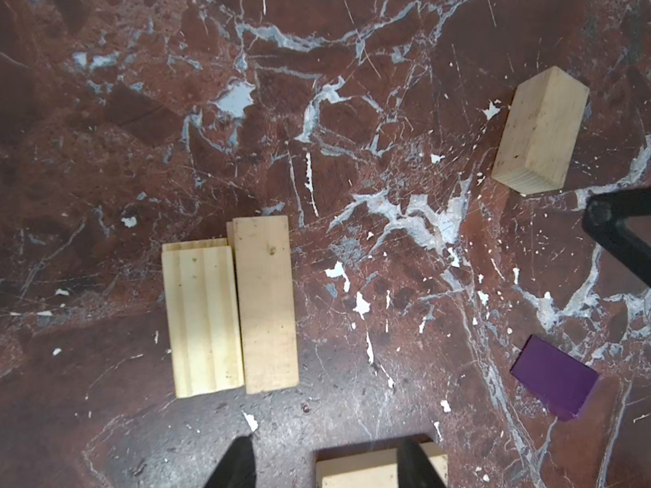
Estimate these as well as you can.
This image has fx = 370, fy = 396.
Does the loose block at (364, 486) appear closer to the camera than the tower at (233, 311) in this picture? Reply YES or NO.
NO
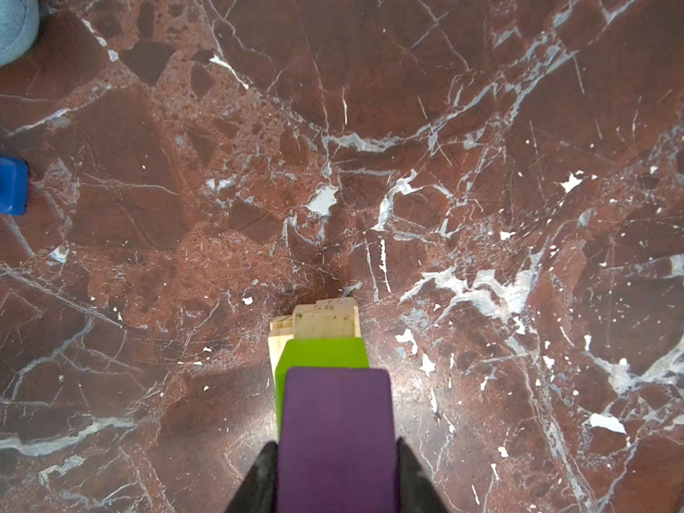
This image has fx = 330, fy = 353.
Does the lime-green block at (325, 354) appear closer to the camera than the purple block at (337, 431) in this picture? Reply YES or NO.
NO
